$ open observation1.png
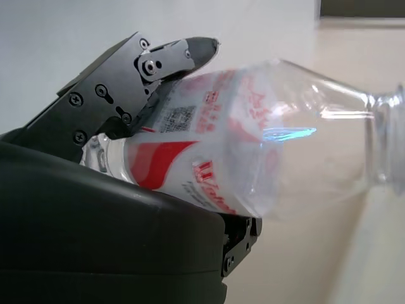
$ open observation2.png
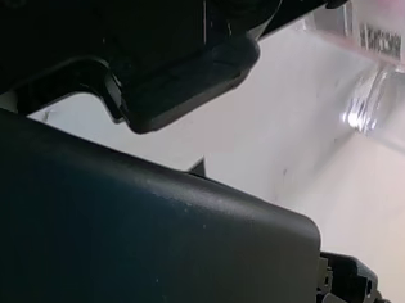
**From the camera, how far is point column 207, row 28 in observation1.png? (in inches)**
13.7

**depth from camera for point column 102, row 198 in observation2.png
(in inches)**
2.5

